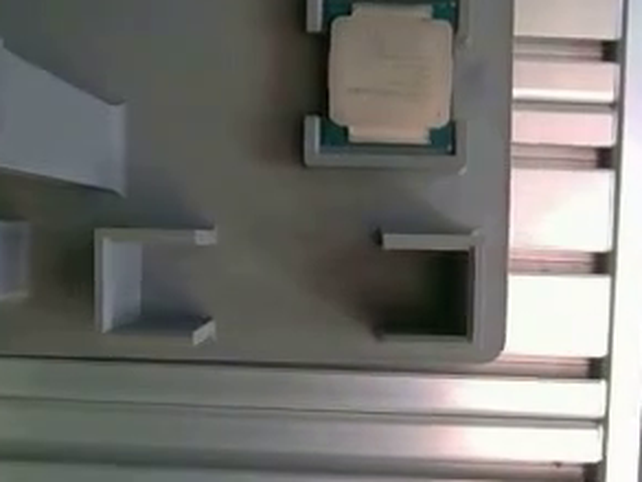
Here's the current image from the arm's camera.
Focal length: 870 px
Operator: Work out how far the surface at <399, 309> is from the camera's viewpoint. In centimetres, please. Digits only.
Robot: 32.0
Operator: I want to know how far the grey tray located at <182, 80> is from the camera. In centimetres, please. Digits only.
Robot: 32.4
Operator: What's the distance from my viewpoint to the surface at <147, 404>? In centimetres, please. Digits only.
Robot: 33.2
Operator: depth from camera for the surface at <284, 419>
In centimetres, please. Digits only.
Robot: 32.9
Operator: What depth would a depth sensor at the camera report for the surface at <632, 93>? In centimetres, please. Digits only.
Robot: 32.3
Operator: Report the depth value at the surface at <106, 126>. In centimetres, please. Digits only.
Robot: 31.0
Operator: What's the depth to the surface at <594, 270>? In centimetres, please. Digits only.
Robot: 32.7
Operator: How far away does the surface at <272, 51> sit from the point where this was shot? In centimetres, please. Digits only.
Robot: 32.2
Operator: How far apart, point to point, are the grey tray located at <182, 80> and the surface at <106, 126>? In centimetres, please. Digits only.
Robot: 3.4
